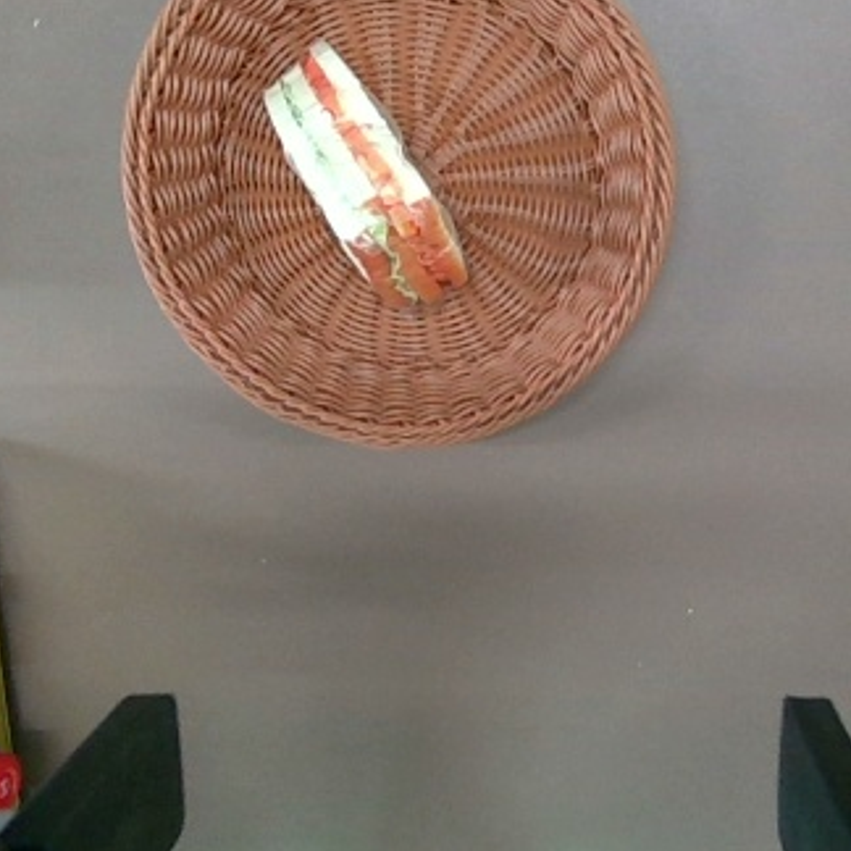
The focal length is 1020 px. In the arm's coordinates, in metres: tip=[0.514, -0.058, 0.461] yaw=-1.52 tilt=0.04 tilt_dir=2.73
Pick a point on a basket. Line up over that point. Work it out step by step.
Basket: at (558, 308)
Going straight down, the gripper lands at: (551, 326)
Gap right in the picture ≈ 0.005 m
Gap up in the picture ≈ 0.010 m
Picture right, in the arm's axes = (cos(yaw), sin(yaw)) = (cos(-1.52), sin(-1.52)) = (0.051, -0.999)
Picture up, in the arm's axes = (-sin(yaw), cos(yaw)) = (0.999, 0.051)
Move = gap right * picture right + gap up * picture up = 0.005 * (0.051, -0.999) + 0.010 * (0.999, 0.051) = (0.010, -0.004) m
New position = tip + move = (0.514, -0.058) + (0.010, -0.004) = (0.524, -0.062) m
Distance to move = sqrt(0.010^2 + (-0.004)^2) = 0.011 m
Lined up to begin with (within 0.02 m)? 0.011 < 0.02, so yes
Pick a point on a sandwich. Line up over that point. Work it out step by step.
Sandwich: at (363, 169)
Going straight down, the gripper lands at: (551, 326)
Gap right in the picture ≈ -0.086 m
Gap up in the picture ≈ 0.090 m
Picture right, in the arm's axes = (cos(yaw), sin(yaw)) = (cos(-1.52), sin(-1.52)) = (0.051, -0.999)
Picture up, in the arm's axes = (-sin(yaw), cos(yaw)) = (0.999, 0.051)
Move = gap right * picture right + gap up * picture up = -0.086 * (0.051, -0.999) + 0.090 * (0.999, 0.051) = (0.086, 0.091) m
New position = tip + move = (0.514, -0.058) + (0.086, 0.091) = (0.600, 0.033) m
Distance to move = sqrt(0.086^2 + 0.091^2) = 0.125 m
Lined up to begin with (within 0.02 m)? 0.125 >= 0.02, so no
